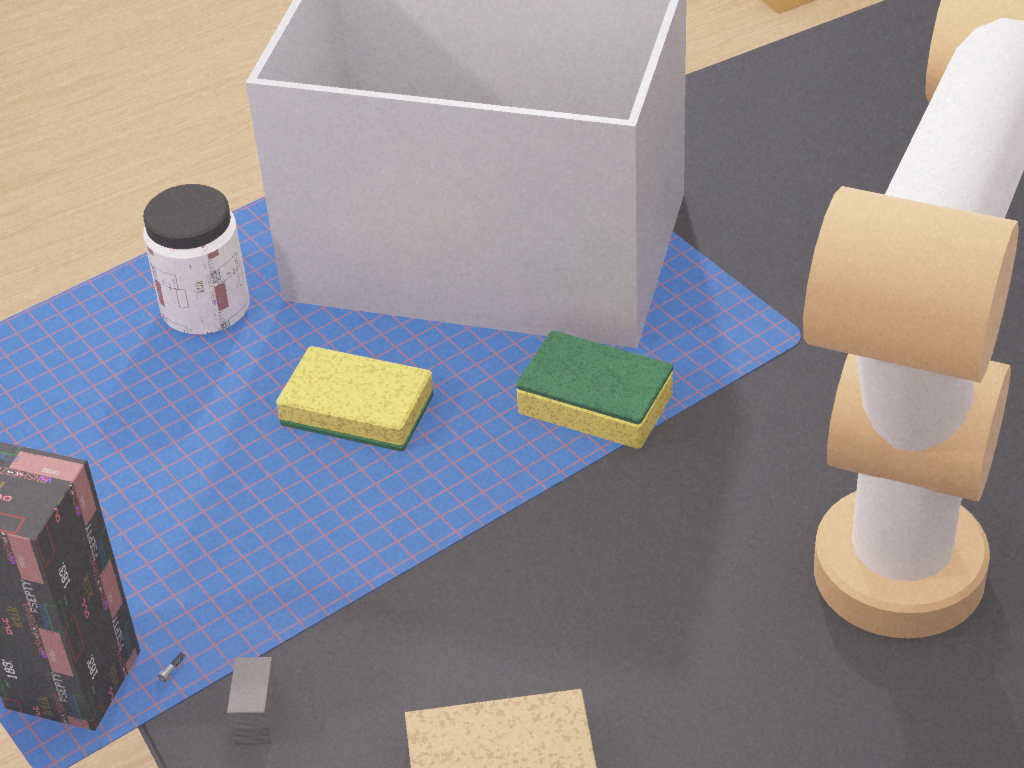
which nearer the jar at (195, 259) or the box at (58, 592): The box.
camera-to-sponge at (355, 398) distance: 1.56 m.
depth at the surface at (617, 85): 1.69 m.
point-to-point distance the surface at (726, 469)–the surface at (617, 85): 0.36 m.
